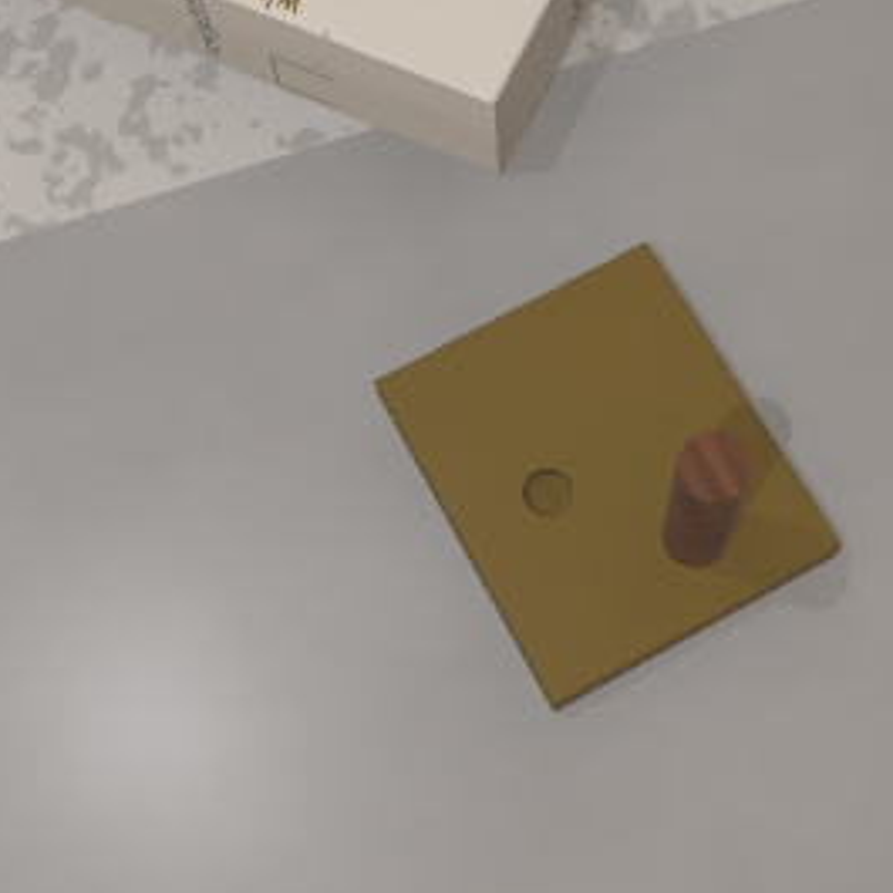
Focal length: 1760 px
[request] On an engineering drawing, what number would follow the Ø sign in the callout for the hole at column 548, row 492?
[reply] 10 millimetres
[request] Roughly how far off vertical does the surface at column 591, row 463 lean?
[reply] 90°
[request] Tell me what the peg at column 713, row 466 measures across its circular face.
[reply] 13 millimetres
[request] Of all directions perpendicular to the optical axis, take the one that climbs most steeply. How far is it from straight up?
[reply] 71°
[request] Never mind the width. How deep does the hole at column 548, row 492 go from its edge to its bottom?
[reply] 4 millimetres
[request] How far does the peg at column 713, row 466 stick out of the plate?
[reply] 44 millimetres
